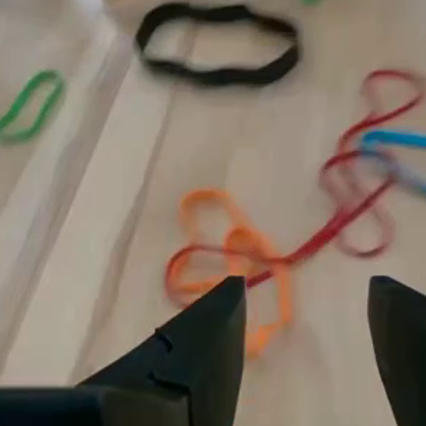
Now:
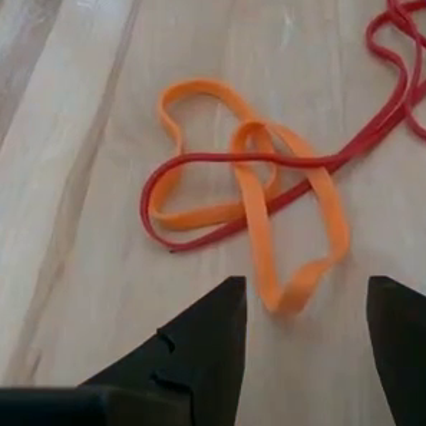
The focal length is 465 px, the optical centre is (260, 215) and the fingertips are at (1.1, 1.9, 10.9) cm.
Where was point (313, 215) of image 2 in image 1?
[271, 294]
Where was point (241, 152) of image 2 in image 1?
[231, 246]
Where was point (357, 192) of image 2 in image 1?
[301, 282]
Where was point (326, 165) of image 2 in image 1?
[284, 261]
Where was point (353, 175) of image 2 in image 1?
[300, 270]
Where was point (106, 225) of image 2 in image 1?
[140, 287]
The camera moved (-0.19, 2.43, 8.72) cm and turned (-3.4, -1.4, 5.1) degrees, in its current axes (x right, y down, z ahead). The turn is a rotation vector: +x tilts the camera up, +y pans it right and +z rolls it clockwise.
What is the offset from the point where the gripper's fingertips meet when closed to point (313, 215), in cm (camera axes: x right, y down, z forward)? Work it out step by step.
In image 1: (271, 294)
Lens distortion: small
With the camera's turn undone = (271, 294) rotated by (3.4, 1.4, -5.1) degrees = (288, 264)
Shift in y = 264 − 215 = 49 px
Pixels from centre = 264 − 215 = 49 px
Depth = (focal length × move down − pixels from centre × move ahead) ÷ shift = (465 × 2.43 − 49 × 8.72) ÷ 49 = (1129.95 − 427.28) ÷ 49 = 702.67 ÷ 49 = 14.3 cm
Right of the camera = (x − centre x) × depth ÷ focal length = (313 − 260) × 14.3 ÷ 465 = 1.6 cm
Down from the camera = (y − centre y) × depth ÷ focal length = (215 − 215) × 14.3 ÷ 465 = 0.0 cm
Offset = (right, down, depth) − fingertips = (1.6, 0.0, 14.3) − (1.1, 1.9, 10.9) = (0.5, -1.9, 3.4) cm
Would the fingertips close on that exact spot? no
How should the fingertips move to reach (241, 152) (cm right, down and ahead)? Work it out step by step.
In image 1: (231, 246)
Lens distortion: small
With the camera's turn undone = (231, 246) rotated by (3.4, 1.4, -5.1) degrees = (244, 220)
Shift in y = 220 − 152 = 68 px
Pixels from centre = 220 − 215 = 5 px
Depth = (focal length × move down − pixels from centre × move ahead) ÷ shift = (465 × 2.43 − 5 × 8.72) ÷ 68 = (1129.95 − 43.6) ÷ 68 = 1086.35 ÷ 68 = 16.0 cm
Right of the camera = (x − centre x) × depth ÷ focal length = (241 − 260) × 16.0 ÷ 465 = -0.7 cm
Down from the camera = (y − centre y) × depth ÷ focal length = (152 − 215) × 16.0 ÷ 465 = -2.2 cm
Offset = (right, down, depth) − fingertips = (-0.7, -2.2, 16.0) − (1.1, 1.9, 10.9) = (-1.8, -4.1, 5.1) cm
Would the fingertips close on that exact spot? no
